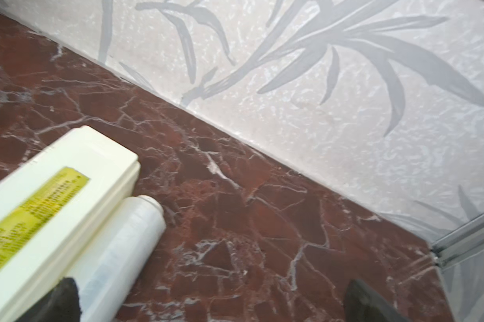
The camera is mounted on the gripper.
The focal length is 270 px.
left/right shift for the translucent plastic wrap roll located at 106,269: Left: 10.5 centimetres.
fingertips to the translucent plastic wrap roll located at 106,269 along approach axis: 11.5 centimetres.
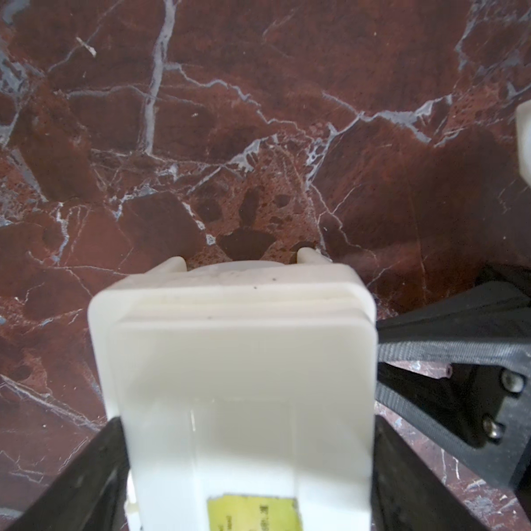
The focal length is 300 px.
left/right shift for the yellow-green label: Left: 0.4 centimetres.
